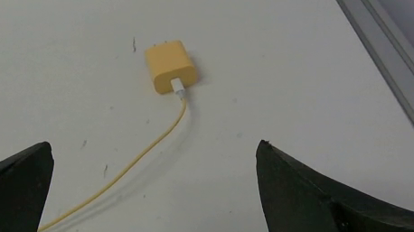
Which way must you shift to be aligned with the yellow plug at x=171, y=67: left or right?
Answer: Right
